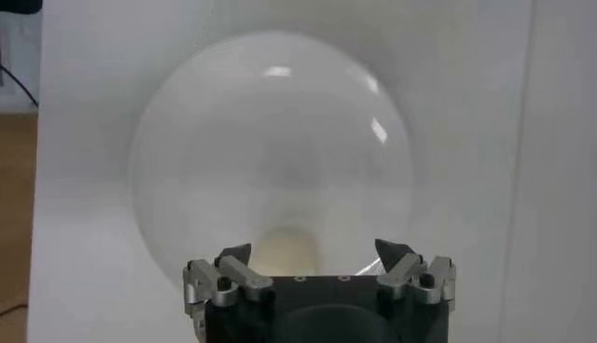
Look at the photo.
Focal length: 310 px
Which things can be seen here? Gripper, round white dish, pale cream item, white surface, dark cable
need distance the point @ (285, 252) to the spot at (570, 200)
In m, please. Around 0.446 meters, point to point.
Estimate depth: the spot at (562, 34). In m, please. The camera is 0.442 meters from the spot at (562, 34).
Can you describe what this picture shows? A black and silver robot gripper is seen from above over a large, shiny round white dish on a white surface, with a pale cream-coloured item partly visible near the gripper.
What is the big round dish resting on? The round dish is resting on a white surface.
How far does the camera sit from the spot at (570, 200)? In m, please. Its depth is about 0.470 meters.
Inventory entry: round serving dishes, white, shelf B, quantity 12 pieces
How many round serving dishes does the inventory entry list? The inventory entry lists 12 pieces.
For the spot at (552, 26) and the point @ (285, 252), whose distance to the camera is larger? It would be the spot at (552, 26).
